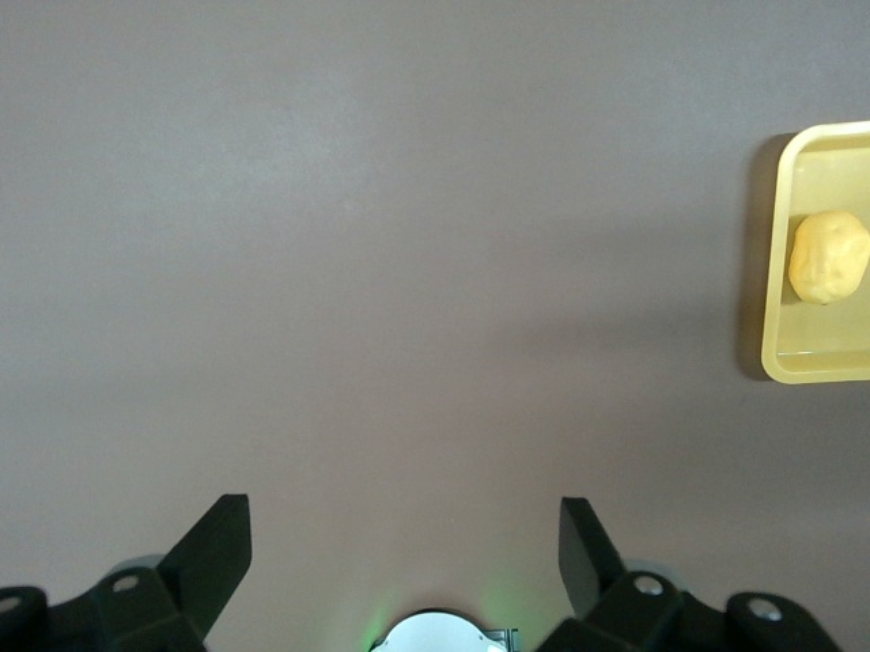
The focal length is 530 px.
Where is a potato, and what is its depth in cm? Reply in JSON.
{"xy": [832, 243], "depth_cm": 50.2}
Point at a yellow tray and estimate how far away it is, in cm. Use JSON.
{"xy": [810, 342], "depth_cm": 57.3}
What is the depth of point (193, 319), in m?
0.602
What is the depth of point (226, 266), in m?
0.584
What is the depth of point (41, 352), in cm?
62.3
